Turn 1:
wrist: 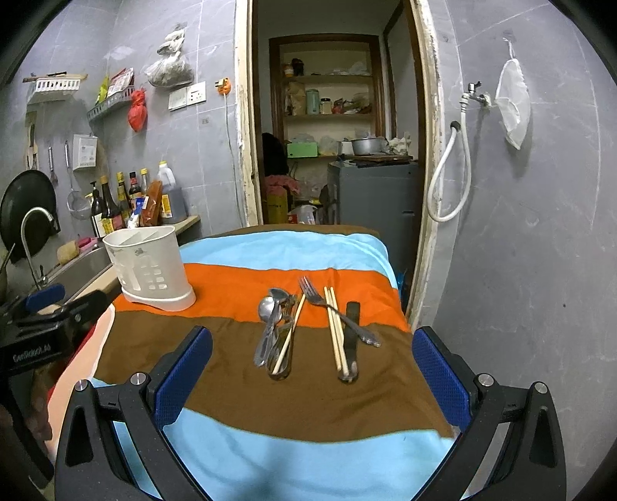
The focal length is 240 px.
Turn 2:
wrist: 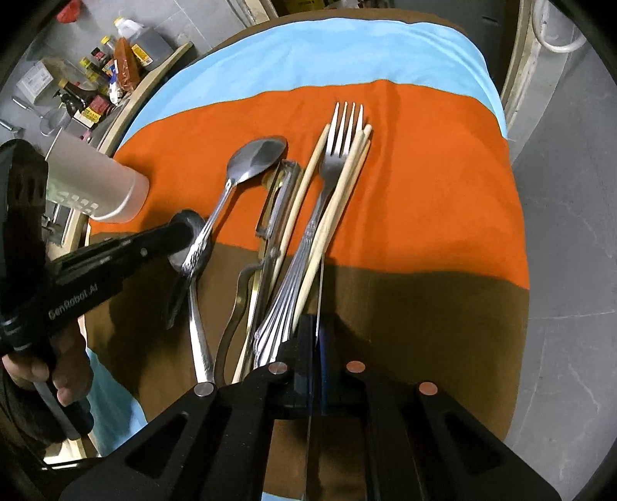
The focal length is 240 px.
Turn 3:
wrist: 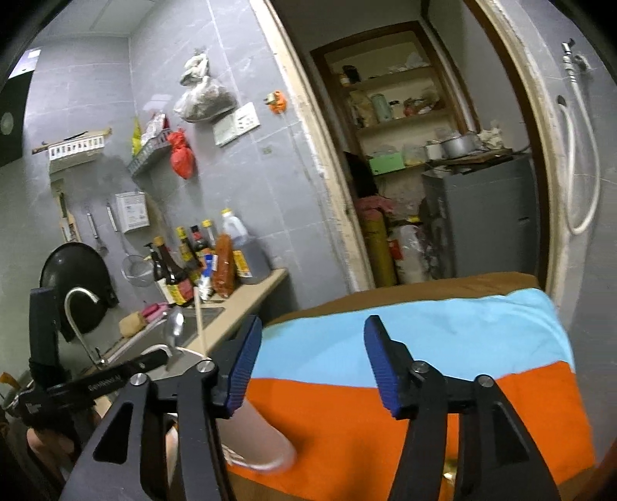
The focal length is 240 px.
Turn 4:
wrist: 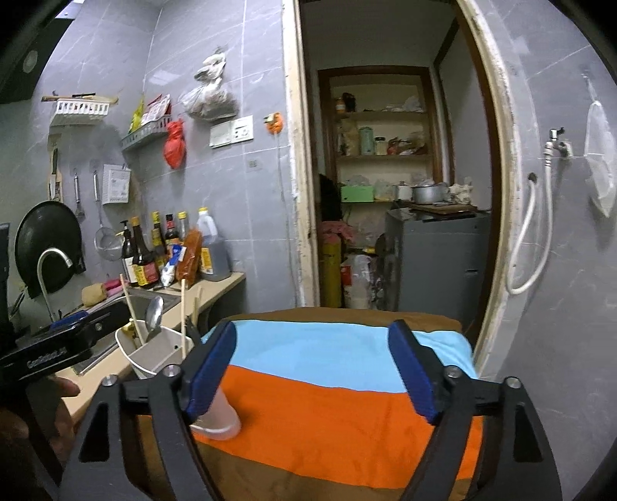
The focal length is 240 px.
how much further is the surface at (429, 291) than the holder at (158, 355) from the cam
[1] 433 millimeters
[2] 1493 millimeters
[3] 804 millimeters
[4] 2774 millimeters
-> 3
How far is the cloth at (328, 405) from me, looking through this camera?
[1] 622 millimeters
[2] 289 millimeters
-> 2
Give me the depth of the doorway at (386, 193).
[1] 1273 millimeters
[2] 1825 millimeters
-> 2
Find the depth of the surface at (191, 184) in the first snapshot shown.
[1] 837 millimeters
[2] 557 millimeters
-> 1
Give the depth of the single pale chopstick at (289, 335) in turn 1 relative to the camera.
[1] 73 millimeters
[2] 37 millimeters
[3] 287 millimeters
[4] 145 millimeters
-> 3
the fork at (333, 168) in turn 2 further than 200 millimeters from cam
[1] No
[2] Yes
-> 1
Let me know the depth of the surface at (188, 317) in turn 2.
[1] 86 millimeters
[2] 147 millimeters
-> 2
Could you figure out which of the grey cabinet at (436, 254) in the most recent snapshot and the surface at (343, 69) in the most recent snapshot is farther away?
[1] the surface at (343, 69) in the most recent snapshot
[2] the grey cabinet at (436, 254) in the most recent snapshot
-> 1
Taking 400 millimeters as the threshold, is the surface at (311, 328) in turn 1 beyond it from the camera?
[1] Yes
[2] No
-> 2
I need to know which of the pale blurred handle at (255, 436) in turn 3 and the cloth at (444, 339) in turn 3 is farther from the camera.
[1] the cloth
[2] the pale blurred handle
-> 1
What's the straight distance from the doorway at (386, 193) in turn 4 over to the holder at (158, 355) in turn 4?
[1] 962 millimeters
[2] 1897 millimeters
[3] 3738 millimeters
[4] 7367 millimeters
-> 2
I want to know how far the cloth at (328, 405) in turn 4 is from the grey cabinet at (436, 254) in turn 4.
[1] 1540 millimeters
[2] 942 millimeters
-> 2
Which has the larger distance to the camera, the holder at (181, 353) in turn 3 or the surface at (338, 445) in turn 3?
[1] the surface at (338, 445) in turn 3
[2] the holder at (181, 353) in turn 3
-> 2
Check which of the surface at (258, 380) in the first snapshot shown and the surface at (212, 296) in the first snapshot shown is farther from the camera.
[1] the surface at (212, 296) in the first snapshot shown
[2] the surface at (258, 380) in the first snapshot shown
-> 1
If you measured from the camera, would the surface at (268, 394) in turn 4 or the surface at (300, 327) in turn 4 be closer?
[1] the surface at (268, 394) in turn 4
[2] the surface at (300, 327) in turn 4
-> 1
